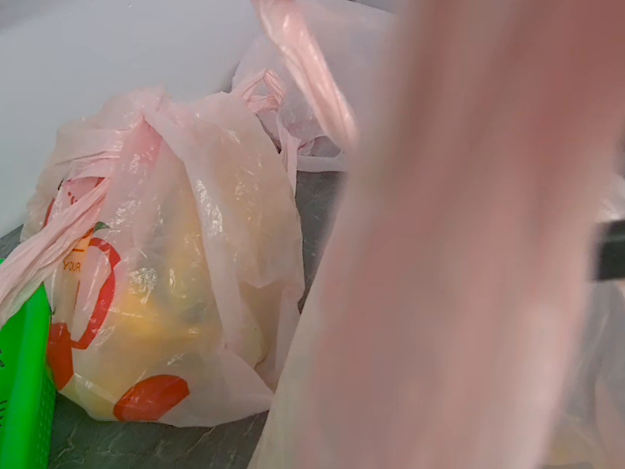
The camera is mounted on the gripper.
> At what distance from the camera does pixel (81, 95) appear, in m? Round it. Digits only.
0.57
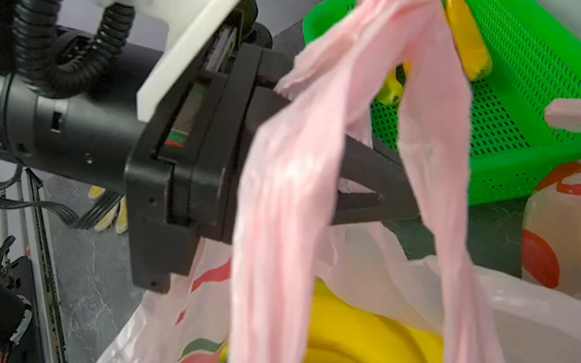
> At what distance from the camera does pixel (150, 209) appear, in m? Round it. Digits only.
0.11
